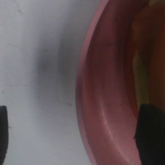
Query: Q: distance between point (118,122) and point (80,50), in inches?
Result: 2.2 inches
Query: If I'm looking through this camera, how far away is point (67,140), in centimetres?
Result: 18.8 centimetres
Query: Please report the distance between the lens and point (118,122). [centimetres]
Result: 17.8 centimetres
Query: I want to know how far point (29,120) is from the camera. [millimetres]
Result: 181 millimetres
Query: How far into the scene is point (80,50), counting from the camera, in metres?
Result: 0.170 metres
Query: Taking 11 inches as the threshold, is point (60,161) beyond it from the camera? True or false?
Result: false
